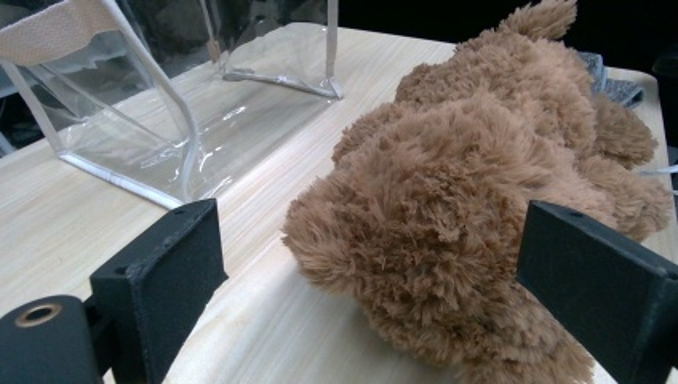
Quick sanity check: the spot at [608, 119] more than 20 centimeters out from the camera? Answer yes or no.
Yes.
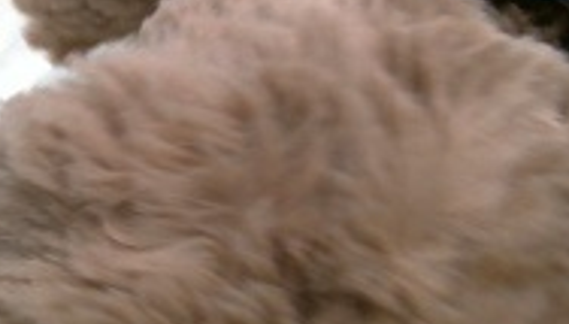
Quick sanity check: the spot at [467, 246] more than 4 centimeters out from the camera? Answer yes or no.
Yes.
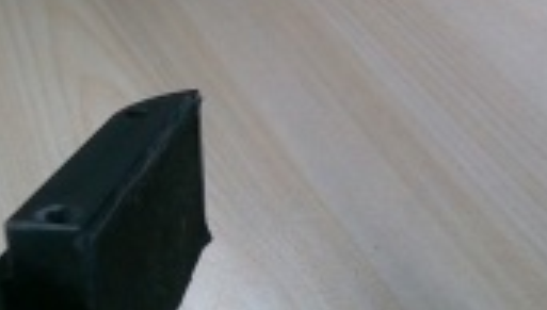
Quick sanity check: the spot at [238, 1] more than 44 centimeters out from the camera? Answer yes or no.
No.
